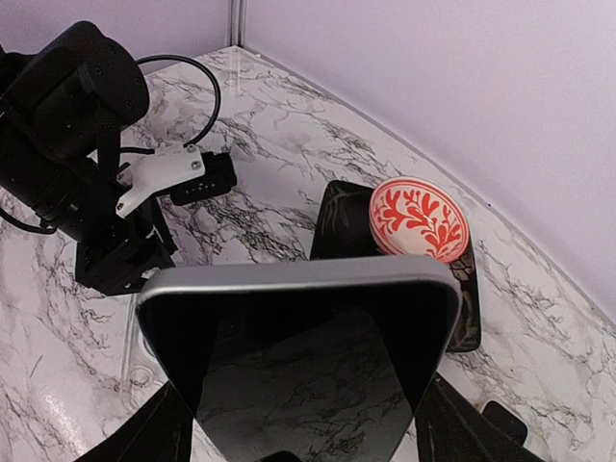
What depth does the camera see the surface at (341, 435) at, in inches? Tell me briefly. Looking through the camera, the surface at (341, 435) is about 4 inches away.
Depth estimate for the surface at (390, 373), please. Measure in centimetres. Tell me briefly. From the lens, the surface at (390, 373) is about 8 centimetres away.
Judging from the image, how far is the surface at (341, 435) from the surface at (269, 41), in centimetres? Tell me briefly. The surface at (341, 435) and the surface at (269, 41) sit about 73 centimetres from each other.
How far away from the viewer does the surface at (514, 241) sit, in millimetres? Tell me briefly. From where the picture was taken, the surface at (514, 241) is about 425 millimetres away.
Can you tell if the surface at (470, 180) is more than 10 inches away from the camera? Yes
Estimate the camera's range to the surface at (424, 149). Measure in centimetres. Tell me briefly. The camera sees the surface at (424, 149) at a depth of 53 centimetres.
